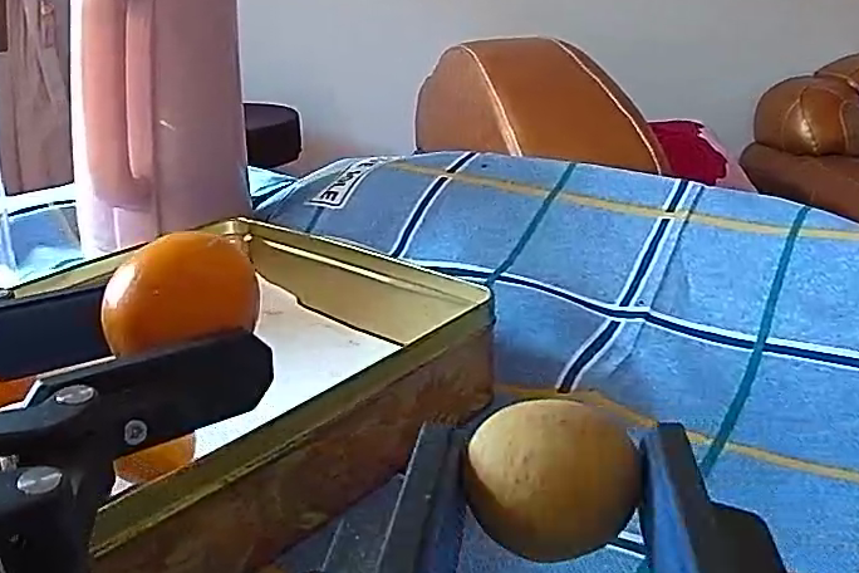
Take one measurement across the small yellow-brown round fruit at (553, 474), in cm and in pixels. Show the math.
Actual span ≈ 2.5 cm
Endpoints: (553, 398), (553, 561)
Span in the image = 561 − 398 = 163 px
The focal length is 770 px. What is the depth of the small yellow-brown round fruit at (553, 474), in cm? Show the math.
Distance from the camera = focal length × actual span / span in the image = 770 × 2.5 / 163 = 11.8 cm
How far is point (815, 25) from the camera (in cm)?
270.8
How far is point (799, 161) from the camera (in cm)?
244.9
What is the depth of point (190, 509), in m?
0.205
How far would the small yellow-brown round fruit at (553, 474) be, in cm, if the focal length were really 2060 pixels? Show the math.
Distance from the camera = focal length × actual span / span in the image = 2060 × 2.5 / 163 = 31.6 cm
